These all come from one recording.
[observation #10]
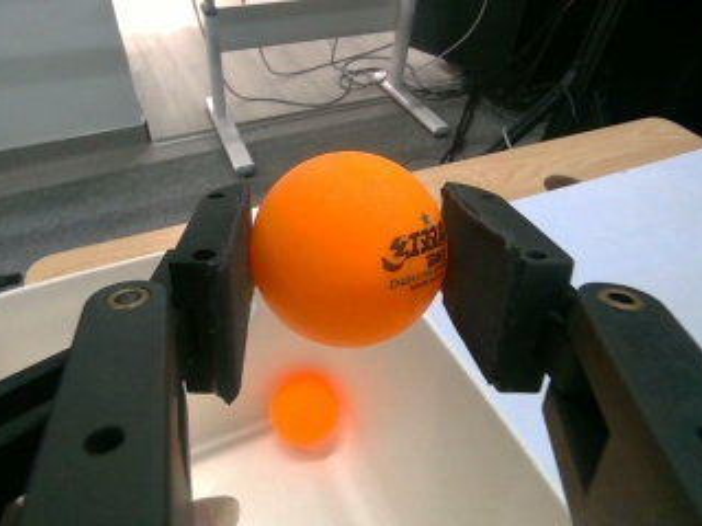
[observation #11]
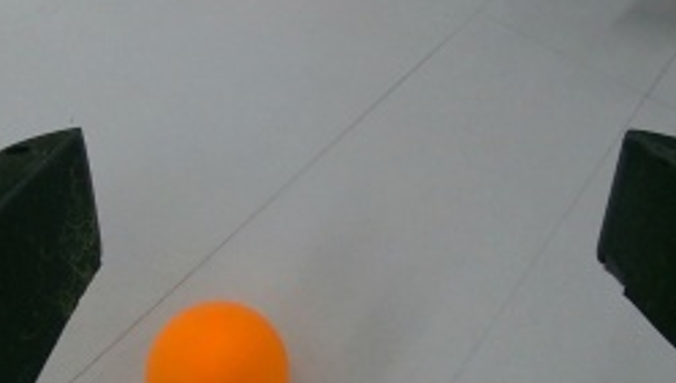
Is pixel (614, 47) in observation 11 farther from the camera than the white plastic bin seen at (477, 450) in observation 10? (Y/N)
Y
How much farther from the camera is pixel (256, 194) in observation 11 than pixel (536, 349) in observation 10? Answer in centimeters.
13.9 centimeters
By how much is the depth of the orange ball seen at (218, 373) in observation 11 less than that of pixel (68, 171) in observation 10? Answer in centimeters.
136.1 centimeters
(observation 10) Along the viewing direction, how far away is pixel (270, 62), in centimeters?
221.9 centimeters
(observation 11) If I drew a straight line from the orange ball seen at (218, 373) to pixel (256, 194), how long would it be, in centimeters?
9.1 centimeters
